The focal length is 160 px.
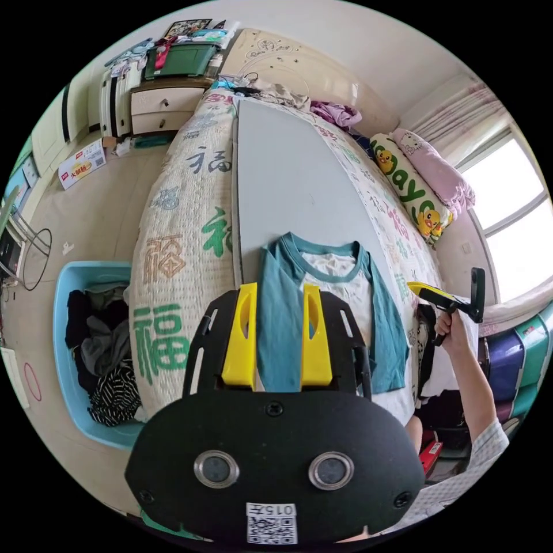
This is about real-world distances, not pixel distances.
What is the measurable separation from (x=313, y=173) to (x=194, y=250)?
16.01 inches

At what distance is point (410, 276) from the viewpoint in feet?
1.73

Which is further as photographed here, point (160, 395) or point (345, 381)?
point (160, 395)

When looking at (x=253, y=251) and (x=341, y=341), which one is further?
(x=253, y=251)

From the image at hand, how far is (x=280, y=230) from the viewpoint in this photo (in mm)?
283

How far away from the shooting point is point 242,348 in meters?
0.07

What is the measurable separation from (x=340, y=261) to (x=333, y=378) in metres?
0.29

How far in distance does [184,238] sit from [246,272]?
11.9 cm

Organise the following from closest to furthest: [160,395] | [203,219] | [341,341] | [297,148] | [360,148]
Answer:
[341,341] → [160,395] → [203,219] → [297,148] → [360,148]

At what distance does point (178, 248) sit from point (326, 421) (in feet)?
0.88

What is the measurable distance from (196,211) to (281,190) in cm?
18.7

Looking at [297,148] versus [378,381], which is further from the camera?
[297,148]

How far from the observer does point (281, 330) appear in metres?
0.22

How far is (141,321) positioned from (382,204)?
92.5 centimetres

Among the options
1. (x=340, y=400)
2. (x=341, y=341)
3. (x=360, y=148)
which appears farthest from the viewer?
(x=360, y=148)

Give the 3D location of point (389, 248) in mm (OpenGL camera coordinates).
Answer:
(406, 122, -499)

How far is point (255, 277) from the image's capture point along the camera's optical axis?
237mm

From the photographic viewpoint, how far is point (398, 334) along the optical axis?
34.1 centimetres

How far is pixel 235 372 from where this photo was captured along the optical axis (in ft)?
0.20

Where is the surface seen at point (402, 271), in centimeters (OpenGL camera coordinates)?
(46.7, 4.2, -50.1)

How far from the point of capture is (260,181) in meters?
0.31

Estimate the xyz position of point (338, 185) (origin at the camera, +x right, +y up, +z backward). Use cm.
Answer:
(19.9, 31.9, -45.5)

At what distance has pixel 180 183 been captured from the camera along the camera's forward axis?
0.26 m
